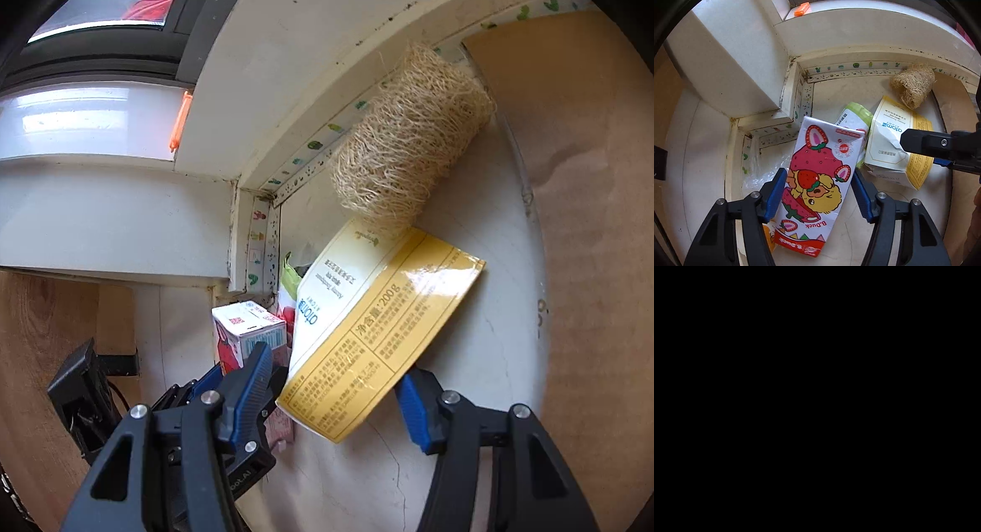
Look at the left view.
Where along the depth axis is the loofah scrubber located at [407, 142], counting from the camera (centimetres)? Format: JSON
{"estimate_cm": 8.5}
Which is further into the scene, the white counter located at [485, 355] or pixel [357, 267]? Format: JSON
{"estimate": "pixel [357, 267]"}
How far apart, point to point, are the yellow-and-white atom box located at [370, 331] and the white counter located at [485, 355] (centimetres)? Format: JSON
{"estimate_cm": 5.1}
